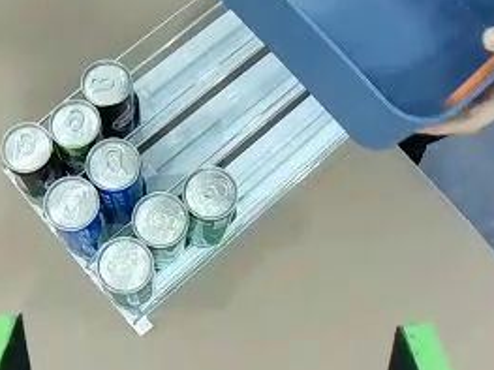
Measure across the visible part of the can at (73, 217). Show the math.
Actual span: about 4.5 cm
Opposite edges: (52, 221), (100, 214)
Span in pixels = sqrt((100 - 52)^2 + (221 - 214)^2) = 49 px
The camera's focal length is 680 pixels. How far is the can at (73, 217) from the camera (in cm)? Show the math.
Depth = focal length * actual span / span in pixels = 680 * 4.5 / 49 = 62.4 cm
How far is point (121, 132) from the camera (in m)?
0.727
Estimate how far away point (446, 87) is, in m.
0.556
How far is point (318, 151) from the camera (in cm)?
78.0
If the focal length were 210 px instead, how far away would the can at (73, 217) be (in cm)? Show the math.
Depth = focal length * actual span / span in pixels = 210 * 4.5 / 49 = 19.3 cm
